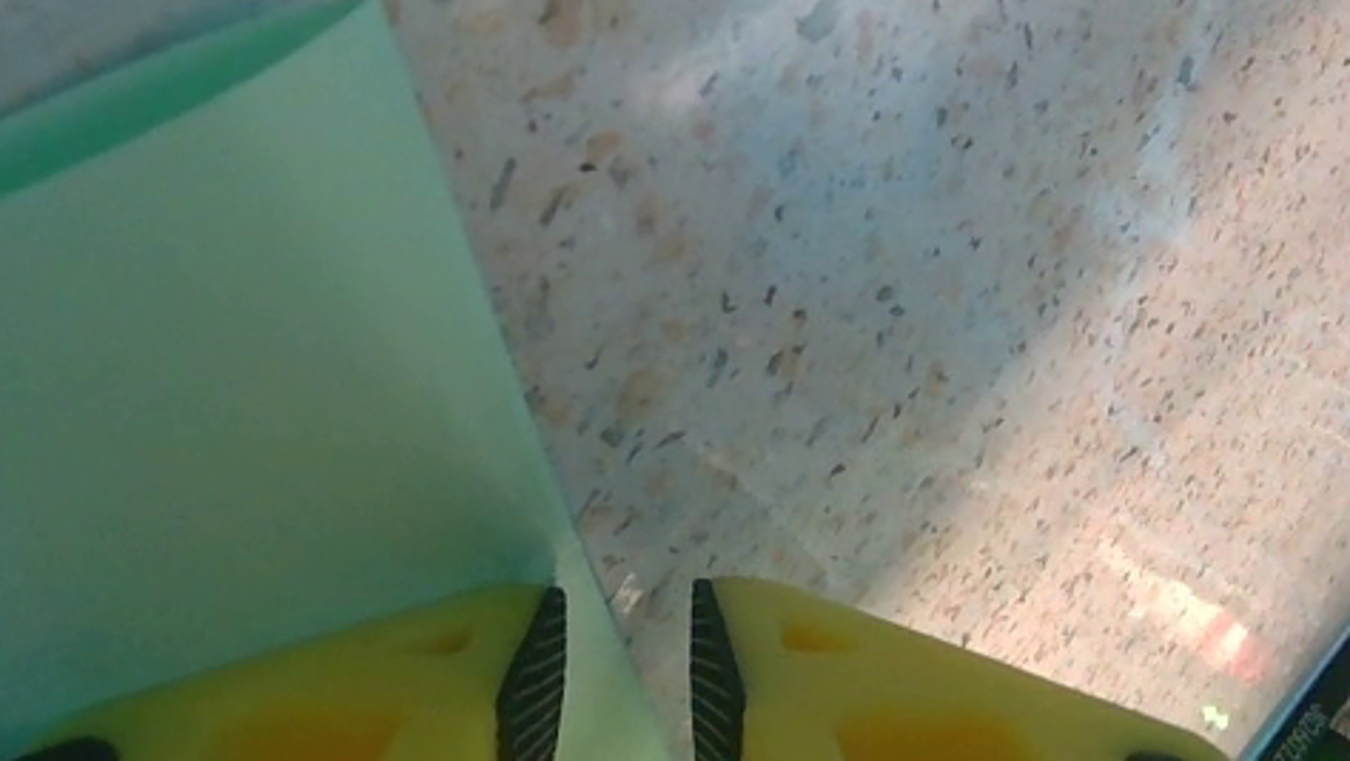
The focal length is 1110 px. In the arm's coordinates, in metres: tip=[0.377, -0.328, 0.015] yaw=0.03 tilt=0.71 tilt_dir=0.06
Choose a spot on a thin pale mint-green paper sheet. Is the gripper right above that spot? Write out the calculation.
Thin pale mint-green paper sheet: at (129, 397)
Going straight down, the gripper lands at: (590, 602)
Error right in the image: about -0.033 m
Error up in the image: about 0.037 m
Image right, in the arm's axes = (cos(yaw), sin(yaw)) = (cos(0.03), sin(0.03)) = (1.000, 0.030)
Image up, in the arm's axes = (-sin(yaw), cos(yaw)) = (-0.030, 1.000)
Move = error right * image right + error up * image up = -0.033 * (1.000, 0.030) + 0.037 * (-0.030, 1.000) = (-0.034, 0.036) m
New position = tip + move = (0.377, -0.328) + (-0.034, 0.036) = (0.343, -0.292) m
Distance to move = sqrt((-0.034)^2 + 0.036^2) = 0.050 m
Lined up (within 0.02 m)? 0.050 >= 0.02, so no
